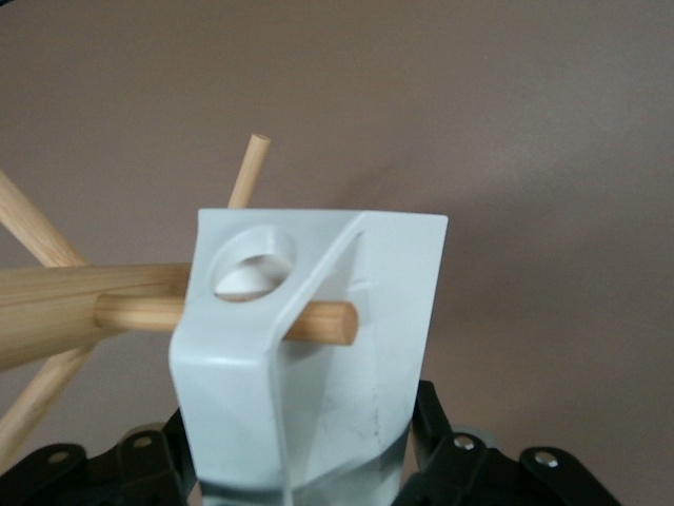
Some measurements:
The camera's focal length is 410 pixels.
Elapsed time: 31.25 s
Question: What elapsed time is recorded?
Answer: The recorded elapsed time is 31.25 s.

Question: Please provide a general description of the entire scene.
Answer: A white, angular object with a round hole is positioned between two black gripper fingers, and a wooden peg passes behind part of it. A wooden post with several pegs extends from the left side. The background is a plain, brownish-grey surface.

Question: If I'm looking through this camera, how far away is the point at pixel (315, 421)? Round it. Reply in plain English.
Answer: 13 cm or so.

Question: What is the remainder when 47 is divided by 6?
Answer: The remainder is 5.

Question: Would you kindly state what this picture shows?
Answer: The picture shows a white object with a hole held near the wooden pegs of a stand by a black gripper.

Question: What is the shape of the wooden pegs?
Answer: The wooden pegs are cylindrical.

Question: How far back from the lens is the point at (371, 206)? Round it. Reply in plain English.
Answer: Looks like 37 cm.

